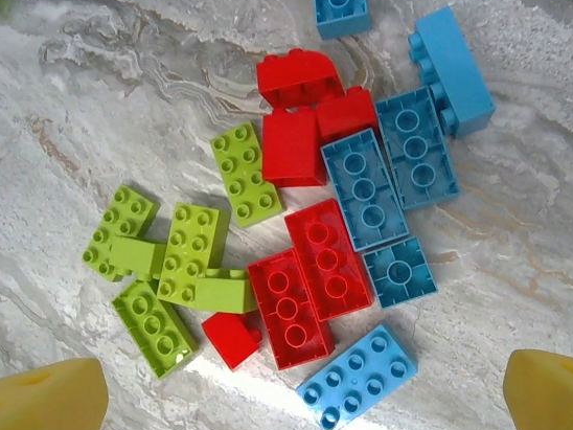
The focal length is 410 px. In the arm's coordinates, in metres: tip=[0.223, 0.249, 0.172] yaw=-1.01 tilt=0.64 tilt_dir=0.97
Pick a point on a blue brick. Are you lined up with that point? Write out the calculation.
Blue brick: at (367, 200)
Where the gripper would land if lowered vertically: (379, 313)
Gap right in the image ≈ 0.000 m
Gap up in the image ≈ 0.064 m
Image right, in the arm's axes = (cos(yaw), sin(yaw)) = (cos(-1.01), sin(-1.01)) = (0.532, -0.847)
Image up, in the arm's axes = (-sin(yaw), cos(yaw)) = (0.847, 0.532)
Move = gap right × image right + gap up × image up = 0.000 × (0.532, -0.847) + 0.064 × (0.847, 0.532) = (0.054, 0.034) m
Target = tip + move = (0.223, 0.249) + (0.054, 0.034) = (0.277, 0.283) m
Length of the move = √(0.054² + 0.034²) = 0.064 m
Lined up (within 0.02 m)? 0.064 ≥ 0.02, so no
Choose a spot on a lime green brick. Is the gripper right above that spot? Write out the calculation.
Lime green brick: at (198, 233)
Where the gripper would land if lowered vertically: (379, 313)
Gap right in the image ≈ -0.108 m
Gap up in the image ≈ 0.050 m
Image right, in the arm's axes = (cos(yaw), sin(yaw)) = (cos(-1.01), sin(-1.01)) = (0.532, -0.847)
Image up, in the arm's axes = (-sin(yaw), cos(yaw)) = (0.847, 0.532)
Move = gap right × image right + gap up × image up = -0.108 × (0.532, -0.847) + 0.050 × (0.847, 0.532) = (-0.015, 0.118) m
Target = tip + move = (0.223, 0.249) + (-0.015, 0.118) = (0.208, 0.367) m
Length of the move = √((-0.015)² + 0.118²) = 0.119 m
Lined up (within 0.02 m)? 0.119 ≥ 0.02, so no
